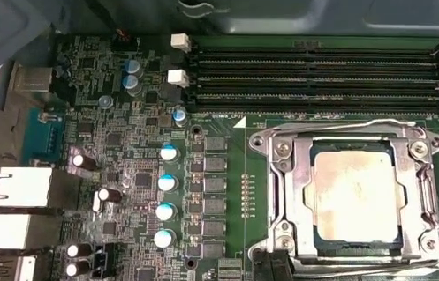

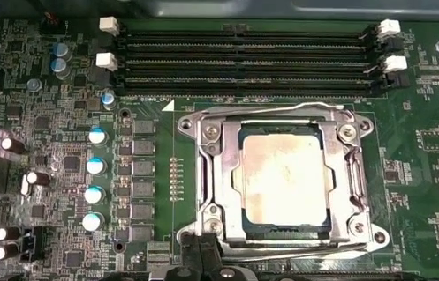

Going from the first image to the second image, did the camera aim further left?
No.
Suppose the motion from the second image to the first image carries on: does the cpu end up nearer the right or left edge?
Right.
